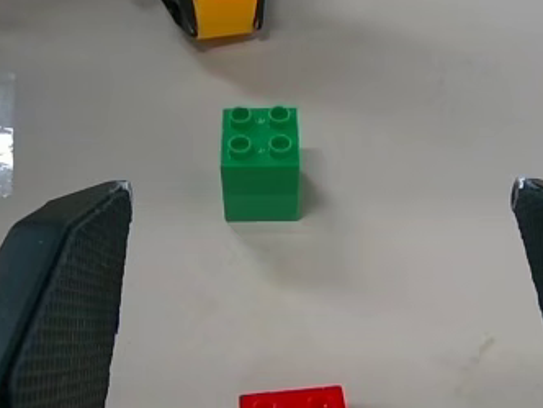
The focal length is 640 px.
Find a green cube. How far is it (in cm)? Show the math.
Pixel: (260, 163)
Endpoints: (260, 108), (260, 220)
Span in the image = 220 - 108 = 112 px
Physical span: about 4.3 cm
Distance from the camera = focal length * physical span / span in the image = 640 * 4.3 / 112 = 24.6 cm
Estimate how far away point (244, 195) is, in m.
0.235
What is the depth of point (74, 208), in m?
0.082
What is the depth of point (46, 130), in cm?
28.6
